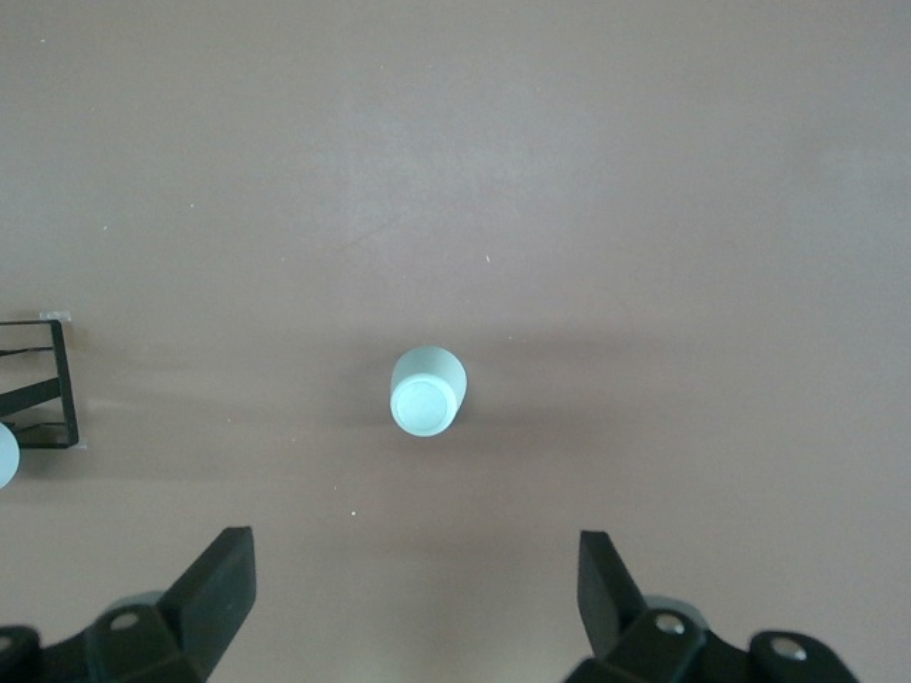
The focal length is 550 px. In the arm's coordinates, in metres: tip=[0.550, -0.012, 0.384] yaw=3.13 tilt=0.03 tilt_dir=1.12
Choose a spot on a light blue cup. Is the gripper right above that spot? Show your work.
Light blue cup: at (429, 376)
Going straight down, the gripper lands at: (450, 346)
Gap right in the image ≈ -0.016 m
Gap up in the image ≈ -0.012 m
Image right, in the arm's axes = (cos(yaw), sin(yaw)) = (cos(3.13), sin(3.13)) = (-1.000, 0.012)
Image up, in the arm's axes = (-sin(yaw), cos(yaw)) = (-0.012, -1.000)
Move = gap right * image right + gap up * image up = -0.016 * (-1.000, 0.012) + (-0.012) * (-0.012, -1.000) = (0.016, 0.012) m
New position = tip + move = (0.550, -0.012) + (0.016, 0.012) = (0.566, 0.000) m
Distance to move = sqrt(0.016^2 + 0.012^2) = 0.02000 m
Lined up (within 0.02 m)? 0.02000 >= 0.02, so no
